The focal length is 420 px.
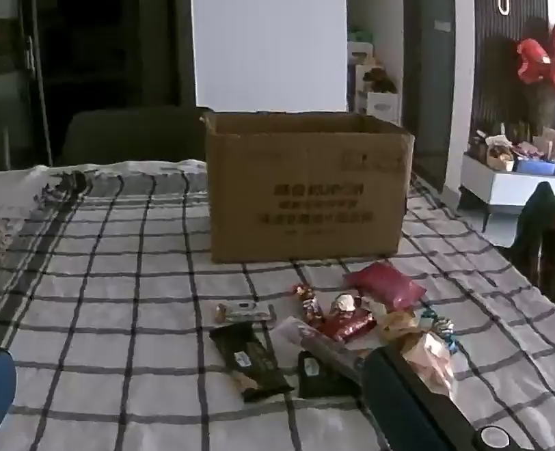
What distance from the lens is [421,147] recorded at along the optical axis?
11.223ft

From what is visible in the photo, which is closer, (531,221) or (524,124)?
(531,221)

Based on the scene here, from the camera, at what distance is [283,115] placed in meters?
0.554

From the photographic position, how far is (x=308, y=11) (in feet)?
4.782

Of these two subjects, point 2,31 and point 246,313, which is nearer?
point 246,313

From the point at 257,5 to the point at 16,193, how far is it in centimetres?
115.0

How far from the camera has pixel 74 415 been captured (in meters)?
0.256

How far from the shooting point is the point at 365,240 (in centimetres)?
49.3

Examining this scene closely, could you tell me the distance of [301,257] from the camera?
0.489 meters

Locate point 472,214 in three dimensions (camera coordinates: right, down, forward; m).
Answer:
(1.274, -0.073, 2.516)

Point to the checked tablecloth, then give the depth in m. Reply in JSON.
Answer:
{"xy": [167, 449], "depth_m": 0.243}

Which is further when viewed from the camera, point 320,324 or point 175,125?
point 175,125

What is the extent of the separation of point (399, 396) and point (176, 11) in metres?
1.597

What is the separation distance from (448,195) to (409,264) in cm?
256.2

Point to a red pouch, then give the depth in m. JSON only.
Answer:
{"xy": [385, 285], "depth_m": 0.420}

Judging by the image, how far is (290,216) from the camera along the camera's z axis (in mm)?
461

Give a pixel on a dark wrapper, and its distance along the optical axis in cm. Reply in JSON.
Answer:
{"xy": [249, 360], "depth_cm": 32.1}

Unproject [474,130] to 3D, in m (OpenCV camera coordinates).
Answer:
(1.318, -0.607, 2.500)

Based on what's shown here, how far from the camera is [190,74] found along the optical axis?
1.490 m

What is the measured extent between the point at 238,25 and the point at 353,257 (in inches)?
48.88

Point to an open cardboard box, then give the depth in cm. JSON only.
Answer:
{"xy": [307, 186], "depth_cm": 44.8}
